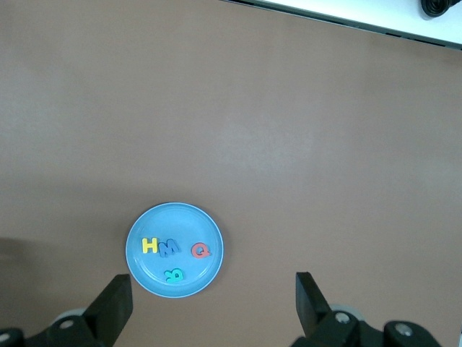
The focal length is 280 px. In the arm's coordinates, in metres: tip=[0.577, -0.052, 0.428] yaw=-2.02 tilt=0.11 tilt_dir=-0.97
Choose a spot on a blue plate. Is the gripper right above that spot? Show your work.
Blue plate: pixel (172, 220)
Going straight down, the gripper lands at: (214, 199)
Error right in the image: about -0.087 m
Error up in the image: about -0.043 m
Image right, in the arm's axes = (cos(yaw), sin(yaw)) = (cos(-2.02), sin(-2.02)) = (-0.434, -0.901)
Image up, in the arm's axes = (-sin(yaw), cos(yaw)) = (0.901, -0.434)
Move = error right * image right + error up * image up = -0.087 * (-0.434, -0.901) + (-0.043) * (0.901, -0.434) = (-0.001, 0.097) m
Target = tip + move = (0.577, -0.052) + (-0.001, 0.097) = (0.576, 0.045) m
Distance to move = sqrt((-0.001)^2 + 0.097^2) = 0.097 m
Lined up (within 0.02 m)? 0.097 >= 0.02, so no
